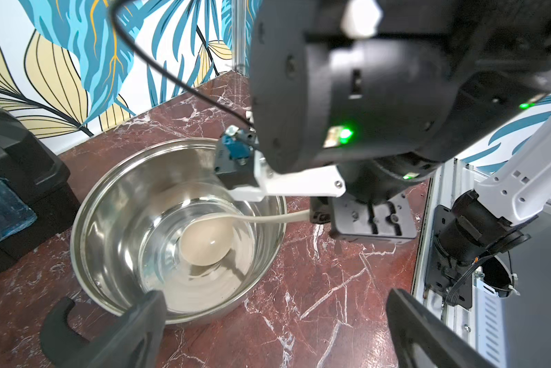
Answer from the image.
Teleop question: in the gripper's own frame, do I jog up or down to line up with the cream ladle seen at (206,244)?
Down
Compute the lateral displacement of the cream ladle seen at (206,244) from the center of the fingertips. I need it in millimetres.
Left: 110 millimetres
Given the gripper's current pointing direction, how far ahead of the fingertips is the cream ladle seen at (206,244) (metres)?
Approx. 0.213 metres
